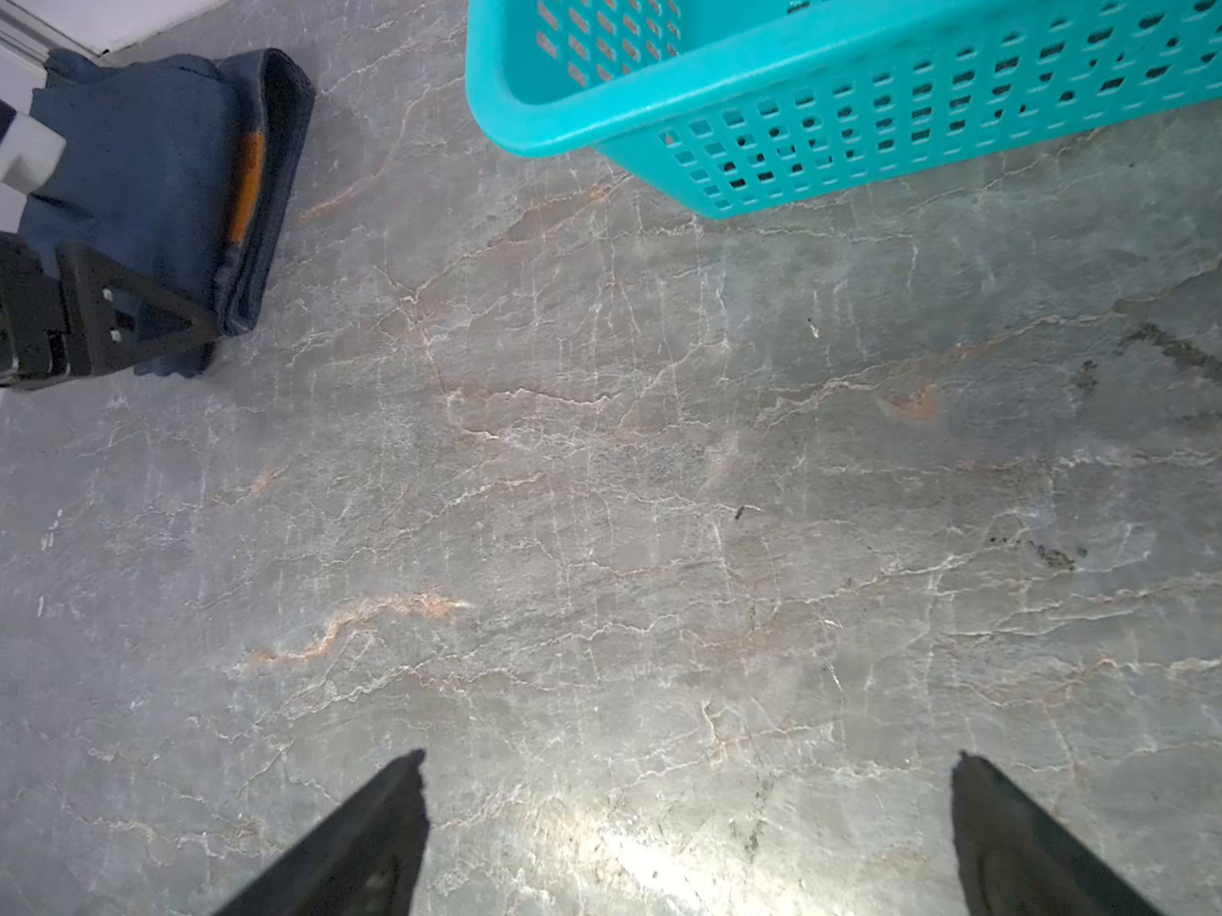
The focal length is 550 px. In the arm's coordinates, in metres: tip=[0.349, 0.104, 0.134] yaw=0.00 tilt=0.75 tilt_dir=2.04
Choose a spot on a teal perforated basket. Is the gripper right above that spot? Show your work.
Teal perforated basket: at (741, 76)
Where the gripper would land: (802, 681)
Gap right in the picture: about 0.011 m (measured in the arm's xy plane; from this camera angle, the point appears left of the landing spot)
Gap up in the picture: about 0.141 m
Picture right, in the arm's axes = (cos(yaw), sin(yaw)) = (cos(0.00), sin(0.00)) = (1.000, 0.000)
Picture up, in the arm's axes = (-sin(yaw), cos(yaw)) = (0.000, 1.000)
Move = gap right * picture right + gap up * picture up = 0.011 * (1.000, 0.000) + 0.141 * (0.000, 1.000) = (0.011, 0.141) m
Goal = tip + move = (0.349, 0.104) + (0.011, 0.141) = (0.360, 0.245) m
Distance to move = sqrt(0.011^2 + 0.141^2) = 0.141 m
Lined up (within 0.02 m)? 0.141 >= 0.02, so no
